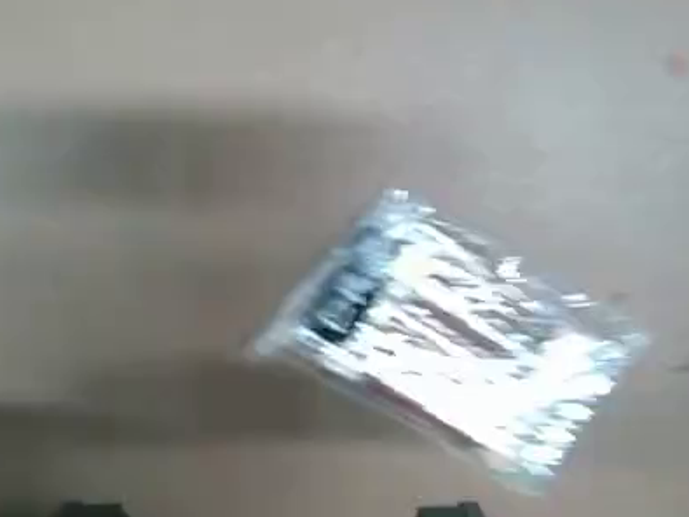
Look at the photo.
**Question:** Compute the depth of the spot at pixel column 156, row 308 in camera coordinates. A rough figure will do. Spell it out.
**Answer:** Twenty-four centimetres

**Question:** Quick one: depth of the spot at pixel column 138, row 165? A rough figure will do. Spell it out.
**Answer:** Twenty-three centimetres

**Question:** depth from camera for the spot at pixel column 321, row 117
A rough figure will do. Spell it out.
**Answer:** Twenty-three centimetres

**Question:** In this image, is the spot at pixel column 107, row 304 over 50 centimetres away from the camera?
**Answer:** No

